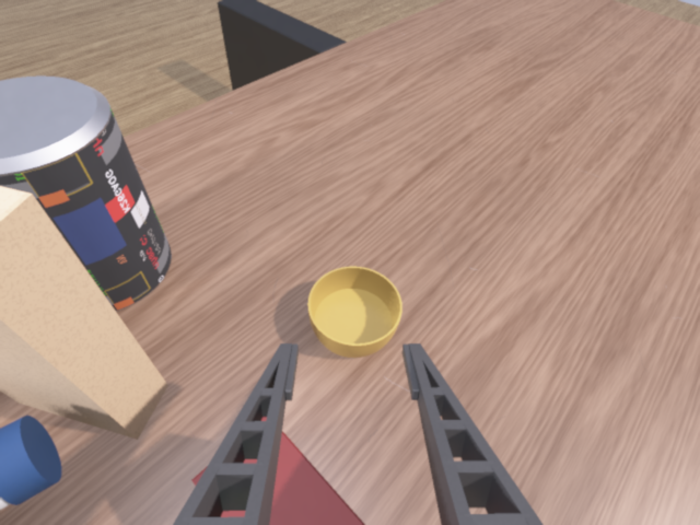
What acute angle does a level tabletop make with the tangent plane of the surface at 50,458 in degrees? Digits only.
90
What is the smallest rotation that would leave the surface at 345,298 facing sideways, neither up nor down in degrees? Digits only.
90
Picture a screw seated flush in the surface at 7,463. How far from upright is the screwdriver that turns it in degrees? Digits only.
24
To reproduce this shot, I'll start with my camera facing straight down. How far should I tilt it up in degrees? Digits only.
39
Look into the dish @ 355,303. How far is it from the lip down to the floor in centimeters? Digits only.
1.8
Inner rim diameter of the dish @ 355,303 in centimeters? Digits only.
5.1
